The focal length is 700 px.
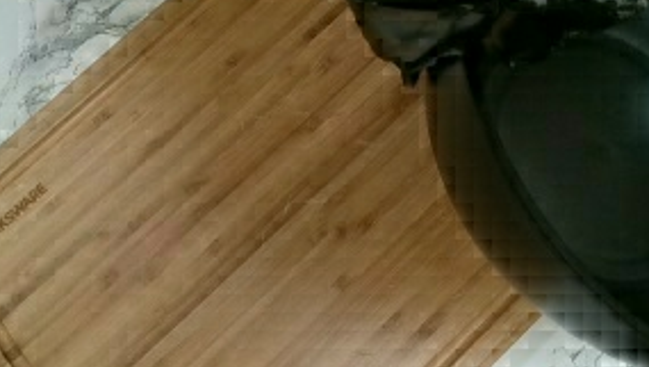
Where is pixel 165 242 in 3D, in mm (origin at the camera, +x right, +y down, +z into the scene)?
(-94, 35, 412)

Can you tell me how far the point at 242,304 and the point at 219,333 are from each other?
21 mm

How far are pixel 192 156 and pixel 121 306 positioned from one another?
9.8 cm

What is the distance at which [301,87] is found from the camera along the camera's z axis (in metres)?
0.432

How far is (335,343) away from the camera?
39.3cm

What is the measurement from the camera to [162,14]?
0.456 m

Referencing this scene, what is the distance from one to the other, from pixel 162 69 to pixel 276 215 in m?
0.121

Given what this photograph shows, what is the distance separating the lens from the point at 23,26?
18.74 inches

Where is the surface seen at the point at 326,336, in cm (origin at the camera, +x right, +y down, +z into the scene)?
(0.1, 8.6, 39.4)

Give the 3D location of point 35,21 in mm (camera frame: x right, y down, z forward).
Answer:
(-196, -110, 476)

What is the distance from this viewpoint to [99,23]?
47.2cm

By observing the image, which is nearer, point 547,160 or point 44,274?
point 547,160

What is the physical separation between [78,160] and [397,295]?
0.686ft

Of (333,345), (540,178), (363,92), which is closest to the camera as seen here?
(540,178)

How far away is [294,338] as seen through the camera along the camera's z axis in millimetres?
394

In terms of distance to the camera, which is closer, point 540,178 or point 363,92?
point 540,178

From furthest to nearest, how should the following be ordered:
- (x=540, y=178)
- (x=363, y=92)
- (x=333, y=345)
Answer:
(x=363, y=92)
(x=333, y=345)
(x=540, y=178)

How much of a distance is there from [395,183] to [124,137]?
168mm

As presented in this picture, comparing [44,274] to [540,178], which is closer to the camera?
[540,178]

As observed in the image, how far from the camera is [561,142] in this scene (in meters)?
0.214

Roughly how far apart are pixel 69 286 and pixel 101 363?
50mm

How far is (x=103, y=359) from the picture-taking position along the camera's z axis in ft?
1.305

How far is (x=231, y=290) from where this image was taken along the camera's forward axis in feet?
1.322
